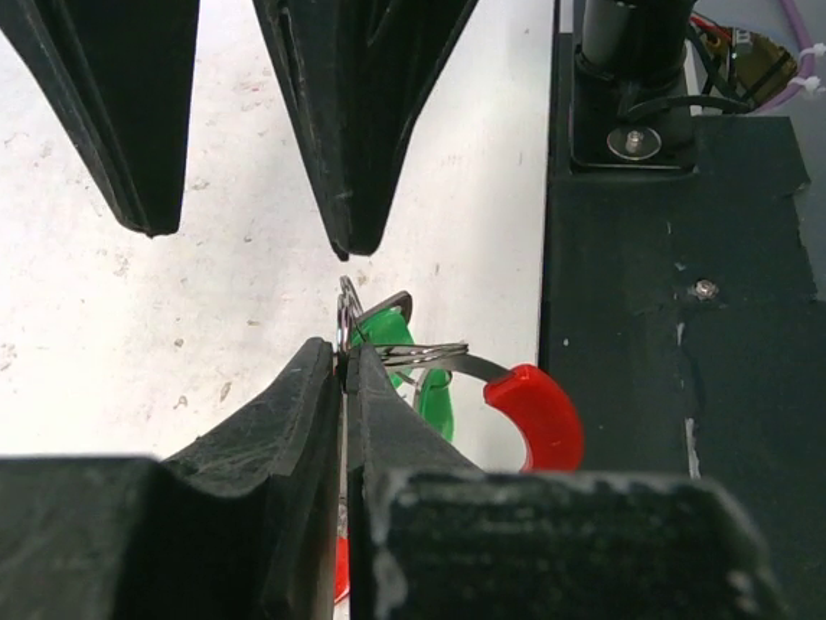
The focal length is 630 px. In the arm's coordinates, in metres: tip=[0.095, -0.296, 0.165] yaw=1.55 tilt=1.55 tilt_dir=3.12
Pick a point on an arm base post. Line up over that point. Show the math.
Arm base post: at (629, 58)
Spot straight below the gripper: (406, 537)
Error right in the picture ≈ 0.149 m
Error up in the picture ≈ 0.263 m
Picture right, in the arm's axes = (cos(yaw), sin(yaw)) = (cos(1.55), sin(1.55)) = (0.021, 1.000)
Picture up, in the arm's axes = (-sin(yaw), cos(yaw)) = (-1.000, 0.021)
Move = error right × picture right + error up × picture up = 0.149 × (0.021, 1.000) + 0.263 × (-1.000, 0.021) = (-0.260, 0.155) m
Target = tip + move = (0.095, -0.296) + (-0.260, 0.155) = (-0.165, -0.141) m
Length of the move = √((-0.260)² + 0.155²) = 0.303 m
Lined up before moving (within 0.02 m)? 0.303 ≥ 0.02, so no
